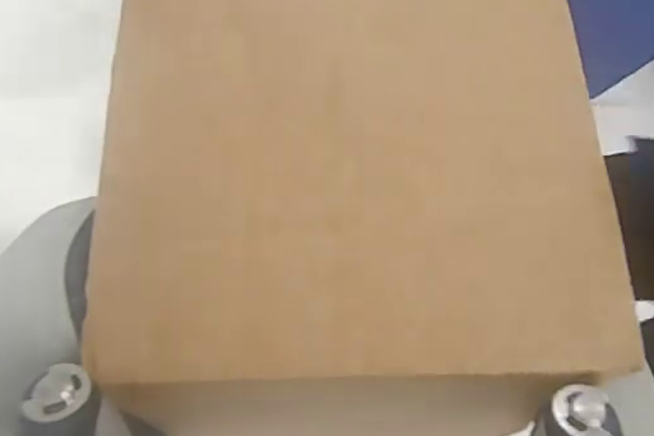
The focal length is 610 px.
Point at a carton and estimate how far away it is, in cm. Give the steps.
Pixel: (352, 185)
Edges: (98, 196), (613, 204)
Size in pixels = √((613 − 98)² + (204 − 196)²) = 515 px
Real size ≈ 7.9 cm
Distance from the camera = focal length × real size ÷ size in pixels = 610 × 7.9 ÷ 515 = 9.4 cm
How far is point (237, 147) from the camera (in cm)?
9.4
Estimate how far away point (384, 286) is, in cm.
8.8
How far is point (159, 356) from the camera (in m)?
0.085
